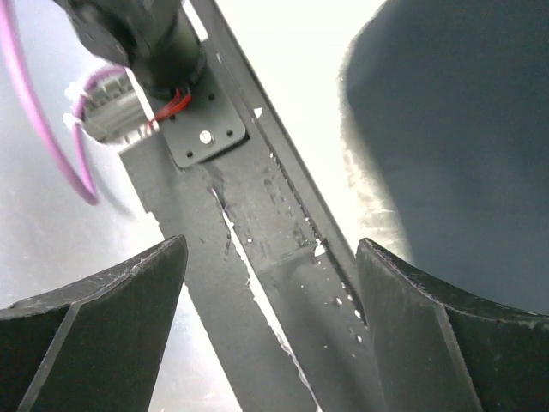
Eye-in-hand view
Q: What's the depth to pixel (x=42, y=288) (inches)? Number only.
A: 11.7
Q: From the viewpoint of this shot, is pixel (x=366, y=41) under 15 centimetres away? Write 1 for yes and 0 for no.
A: 0
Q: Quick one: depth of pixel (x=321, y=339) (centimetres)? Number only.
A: 26.4
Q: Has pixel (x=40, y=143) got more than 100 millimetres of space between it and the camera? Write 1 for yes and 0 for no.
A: 1
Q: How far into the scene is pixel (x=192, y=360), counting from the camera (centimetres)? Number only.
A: 27.1
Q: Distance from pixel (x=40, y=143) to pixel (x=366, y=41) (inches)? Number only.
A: 12.9
